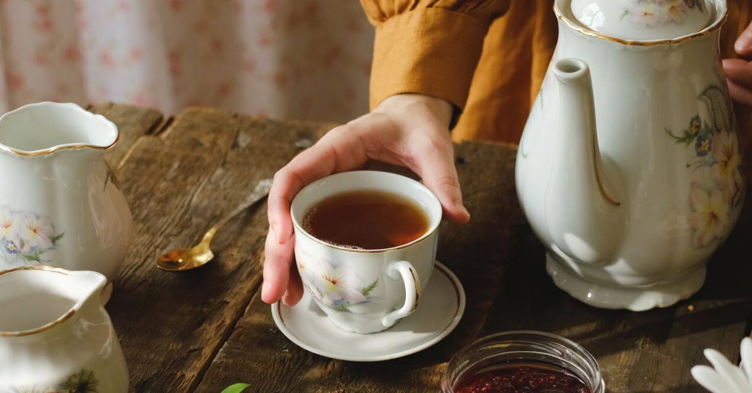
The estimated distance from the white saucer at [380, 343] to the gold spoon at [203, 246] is 15cm.
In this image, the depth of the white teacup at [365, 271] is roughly 66cm.
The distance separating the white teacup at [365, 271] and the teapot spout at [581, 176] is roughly 13cm.
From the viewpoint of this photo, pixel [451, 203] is 72cm away.
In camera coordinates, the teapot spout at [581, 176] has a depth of 65cm.
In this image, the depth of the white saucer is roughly 69cm.
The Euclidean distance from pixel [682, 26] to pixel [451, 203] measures 17cm.
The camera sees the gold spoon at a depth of 77cm.
